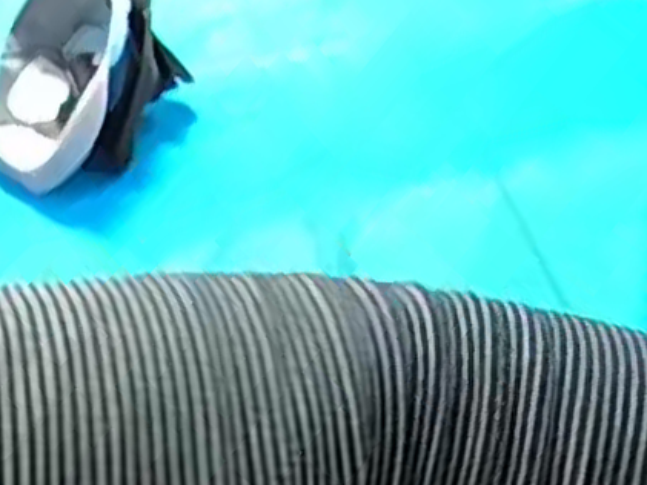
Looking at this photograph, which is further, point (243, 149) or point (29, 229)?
point (243, 149)

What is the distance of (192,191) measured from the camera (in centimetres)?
88.9

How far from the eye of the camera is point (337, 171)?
92.7cm

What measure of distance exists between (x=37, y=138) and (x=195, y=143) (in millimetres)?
135

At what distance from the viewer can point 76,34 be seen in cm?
98.6

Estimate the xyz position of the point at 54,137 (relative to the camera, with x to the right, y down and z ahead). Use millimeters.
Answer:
(-223, -88, 877)

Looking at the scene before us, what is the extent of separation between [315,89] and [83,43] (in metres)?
0.231

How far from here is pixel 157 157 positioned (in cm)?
91.3

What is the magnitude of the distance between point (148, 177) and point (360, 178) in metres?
0.182

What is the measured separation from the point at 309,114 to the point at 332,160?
0.146ft

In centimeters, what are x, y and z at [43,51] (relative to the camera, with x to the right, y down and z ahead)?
(-26.3, -18.1, 99.4)

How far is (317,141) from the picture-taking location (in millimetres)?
927

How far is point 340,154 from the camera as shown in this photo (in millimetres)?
931

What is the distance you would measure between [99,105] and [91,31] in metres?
0.204

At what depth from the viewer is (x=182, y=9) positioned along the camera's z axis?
4.123ft

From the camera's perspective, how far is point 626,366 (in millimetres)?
234

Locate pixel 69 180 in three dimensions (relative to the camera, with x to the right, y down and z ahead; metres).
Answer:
(-0.206, -0.051, 0.858)

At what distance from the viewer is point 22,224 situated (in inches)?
32.84

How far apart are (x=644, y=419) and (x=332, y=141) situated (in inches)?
27.89
